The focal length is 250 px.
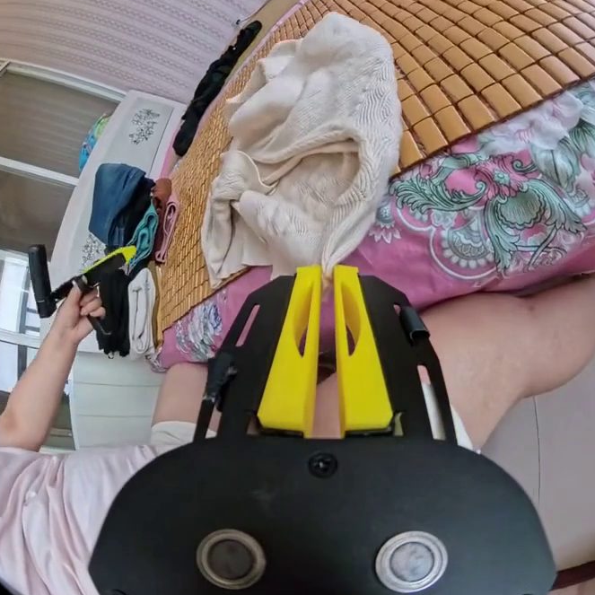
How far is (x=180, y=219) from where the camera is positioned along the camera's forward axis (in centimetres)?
73.7

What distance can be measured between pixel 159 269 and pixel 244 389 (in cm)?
92.2

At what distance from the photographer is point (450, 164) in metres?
0.157

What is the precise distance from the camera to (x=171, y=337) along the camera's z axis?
0.664 m

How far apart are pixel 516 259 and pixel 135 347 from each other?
0.870 meters

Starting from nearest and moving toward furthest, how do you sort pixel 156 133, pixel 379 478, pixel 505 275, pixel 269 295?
pixel 379 478, pixel 269 295, pixel 505 275, pixel 156 133

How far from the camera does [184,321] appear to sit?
571mm

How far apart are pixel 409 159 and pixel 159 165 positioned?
166.2 cm

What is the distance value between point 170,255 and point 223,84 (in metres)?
0.742

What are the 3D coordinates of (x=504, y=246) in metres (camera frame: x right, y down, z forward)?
(0.149, -0.033, 0.140)

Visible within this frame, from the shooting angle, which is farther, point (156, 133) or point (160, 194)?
point (156, 133)

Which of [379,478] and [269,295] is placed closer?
[379,478]

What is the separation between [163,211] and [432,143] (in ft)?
2.739

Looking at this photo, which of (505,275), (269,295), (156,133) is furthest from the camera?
(156,133)

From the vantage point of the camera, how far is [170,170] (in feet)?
3.920

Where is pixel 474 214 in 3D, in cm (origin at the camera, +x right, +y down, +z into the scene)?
(12.8, -5.8, 14.8)

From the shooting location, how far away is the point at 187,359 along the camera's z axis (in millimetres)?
600

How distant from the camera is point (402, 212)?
187 millimetres

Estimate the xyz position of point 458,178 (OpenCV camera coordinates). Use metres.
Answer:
(0.121, -0.089, 0.152)

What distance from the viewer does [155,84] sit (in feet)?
4.166

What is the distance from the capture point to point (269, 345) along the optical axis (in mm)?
81

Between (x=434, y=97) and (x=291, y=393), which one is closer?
(x=291, y=393)

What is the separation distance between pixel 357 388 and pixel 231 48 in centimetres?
141.8
